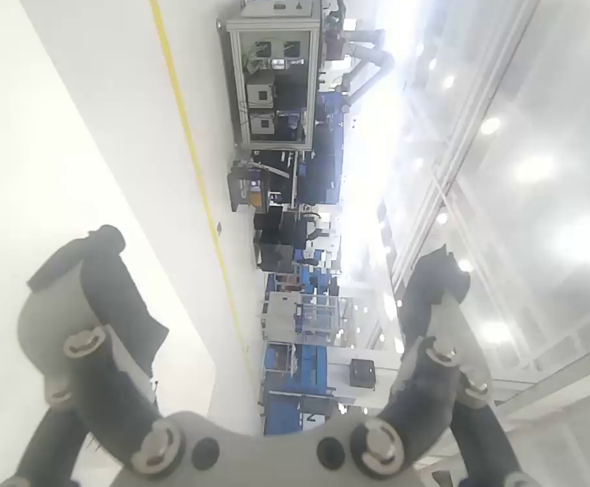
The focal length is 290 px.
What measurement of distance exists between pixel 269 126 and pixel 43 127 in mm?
2895

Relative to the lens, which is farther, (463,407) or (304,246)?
(304,246)

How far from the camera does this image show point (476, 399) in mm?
82

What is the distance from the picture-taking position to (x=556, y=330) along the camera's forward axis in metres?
3.236

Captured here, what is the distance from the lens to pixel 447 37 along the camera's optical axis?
310.6 cm

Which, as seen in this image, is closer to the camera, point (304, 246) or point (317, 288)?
point (304, 246)

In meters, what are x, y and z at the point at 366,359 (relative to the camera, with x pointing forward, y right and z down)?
(5.466, 1.288, 2.146)

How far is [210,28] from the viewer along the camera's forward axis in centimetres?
227.7

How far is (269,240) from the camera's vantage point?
14.824 ft

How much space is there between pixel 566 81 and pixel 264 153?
243.6 centimetres

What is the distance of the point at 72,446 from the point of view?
7.0cm

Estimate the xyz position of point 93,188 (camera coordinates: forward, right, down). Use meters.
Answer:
(0.341, -0.249, -0.068)

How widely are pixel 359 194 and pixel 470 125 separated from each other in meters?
2.657

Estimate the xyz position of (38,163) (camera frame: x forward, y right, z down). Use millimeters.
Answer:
(265, -249, -77)

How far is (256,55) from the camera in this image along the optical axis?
8.859 ft

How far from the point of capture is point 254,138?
9.904ft

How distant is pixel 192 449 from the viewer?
0.187 feet

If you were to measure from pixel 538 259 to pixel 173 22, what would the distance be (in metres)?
3.807

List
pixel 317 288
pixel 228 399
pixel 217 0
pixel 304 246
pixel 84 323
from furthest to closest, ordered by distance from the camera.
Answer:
pixel 317 288, pixel 304 246, pixel 228 399, pixel 217 0, pixel 84 323

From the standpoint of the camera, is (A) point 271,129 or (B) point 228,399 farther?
(B) point 228,399

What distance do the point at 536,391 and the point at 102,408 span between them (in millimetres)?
4825

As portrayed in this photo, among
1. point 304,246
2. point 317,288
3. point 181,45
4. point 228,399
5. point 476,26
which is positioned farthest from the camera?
point 317,288

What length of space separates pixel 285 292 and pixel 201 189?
366.0cm
